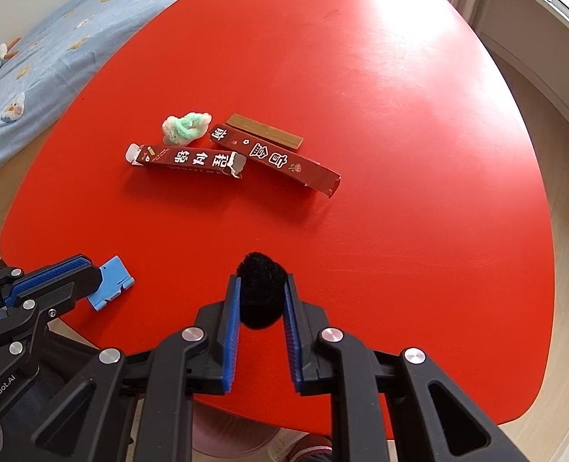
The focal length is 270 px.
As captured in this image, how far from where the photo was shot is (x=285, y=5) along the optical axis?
28.7 cm

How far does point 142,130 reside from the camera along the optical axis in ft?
0.655

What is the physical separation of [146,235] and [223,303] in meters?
0.095

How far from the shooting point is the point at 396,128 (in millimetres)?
191

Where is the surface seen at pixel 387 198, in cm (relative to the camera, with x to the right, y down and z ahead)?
(6.7, -2.0, 16.8)

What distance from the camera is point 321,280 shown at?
15.0 centimetres

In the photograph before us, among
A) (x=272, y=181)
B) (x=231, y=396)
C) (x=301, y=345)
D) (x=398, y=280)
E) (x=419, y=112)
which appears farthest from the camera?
(x=419, y=112)

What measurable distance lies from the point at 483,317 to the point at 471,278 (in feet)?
0.089

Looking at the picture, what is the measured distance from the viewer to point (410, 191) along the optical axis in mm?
170

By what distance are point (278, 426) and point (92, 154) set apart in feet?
0.836

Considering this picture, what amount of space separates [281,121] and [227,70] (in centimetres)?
9.3

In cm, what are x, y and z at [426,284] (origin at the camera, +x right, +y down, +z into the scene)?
(8.6, 3.3, 14.6)

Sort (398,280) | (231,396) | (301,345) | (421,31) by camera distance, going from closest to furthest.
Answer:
(301,345) → (231,396) → (398,280) → (421,31)

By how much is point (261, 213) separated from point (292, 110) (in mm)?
92

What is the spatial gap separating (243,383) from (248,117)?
18.4cm

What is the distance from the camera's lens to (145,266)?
0.155 meters

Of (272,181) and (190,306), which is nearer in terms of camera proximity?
(190,306)

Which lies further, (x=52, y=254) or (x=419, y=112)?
(x=419, y=112)

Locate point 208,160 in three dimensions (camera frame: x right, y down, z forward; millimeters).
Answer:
(-48, -45, 165)

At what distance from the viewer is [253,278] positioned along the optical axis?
11.6 centimetres

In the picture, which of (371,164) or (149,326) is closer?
(149,326)

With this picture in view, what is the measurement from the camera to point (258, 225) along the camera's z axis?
0.537 feet

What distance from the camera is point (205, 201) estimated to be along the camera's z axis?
0.171 metres
